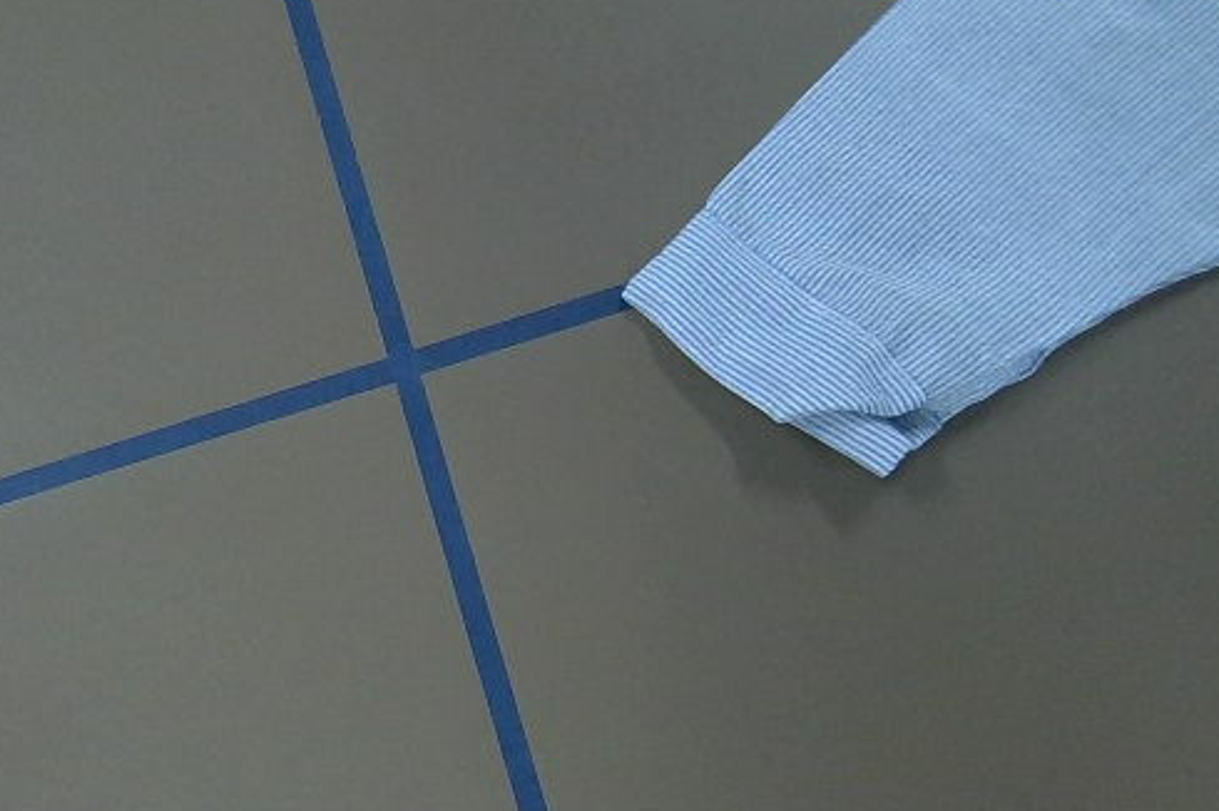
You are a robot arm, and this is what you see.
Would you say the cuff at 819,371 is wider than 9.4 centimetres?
nope
